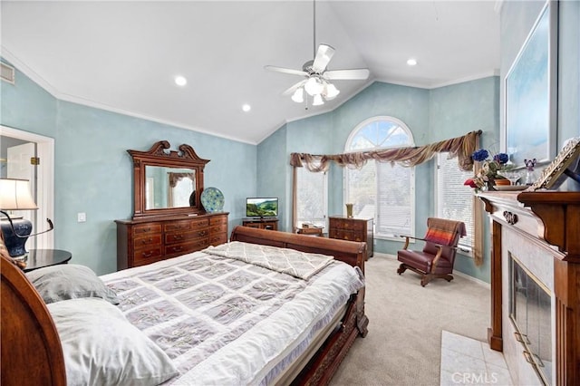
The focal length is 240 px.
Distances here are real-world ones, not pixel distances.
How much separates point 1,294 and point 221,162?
475 centimetres

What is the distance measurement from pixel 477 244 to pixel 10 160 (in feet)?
20.4

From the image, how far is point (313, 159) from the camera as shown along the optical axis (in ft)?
18.6

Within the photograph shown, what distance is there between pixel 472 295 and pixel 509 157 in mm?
2191

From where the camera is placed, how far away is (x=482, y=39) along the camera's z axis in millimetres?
2982

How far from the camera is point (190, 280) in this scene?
1.86 m

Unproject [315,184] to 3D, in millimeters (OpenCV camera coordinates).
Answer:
(615, -205, 5836)

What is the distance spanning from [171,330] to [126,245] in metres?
2.76

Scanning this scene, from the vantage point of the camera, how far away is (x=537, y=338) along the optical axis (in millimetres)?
1341

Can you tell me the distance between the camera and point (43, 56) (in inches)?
104

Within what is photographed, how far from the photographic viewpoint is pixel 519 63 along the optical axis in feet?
5.86

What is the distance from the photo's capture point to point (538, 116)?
1.48 meters

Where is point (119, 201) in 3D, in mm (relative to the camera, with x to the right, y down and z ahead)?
(-2520, 127, 3613)

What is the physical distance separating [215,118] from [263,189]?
201 centimetres

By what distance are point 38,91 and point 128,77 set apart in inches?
36.6

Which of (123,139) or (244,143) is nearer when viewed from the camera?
(123,139)

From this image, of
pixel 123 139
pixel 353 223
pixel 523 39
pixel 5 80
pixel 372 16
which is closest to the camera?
pixel 523 39

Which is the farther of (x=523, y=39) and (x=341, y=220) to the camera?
(x=341, y=220)

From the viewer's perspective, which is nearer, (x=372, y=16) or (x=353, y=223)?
(x=372, y=16)

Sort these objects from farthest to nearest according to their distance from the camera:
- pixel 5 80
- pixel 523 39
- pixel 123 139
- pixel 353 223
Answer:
pixel 353 223, pixel 123 139, pixel 5 80, pixel 523 39

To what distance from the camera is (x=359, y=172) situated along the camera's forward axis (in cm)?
551

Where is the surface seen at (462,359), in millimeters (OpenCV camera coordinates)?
(1456, 1403, 2066)

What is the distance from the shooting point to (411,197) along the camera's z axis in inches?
189
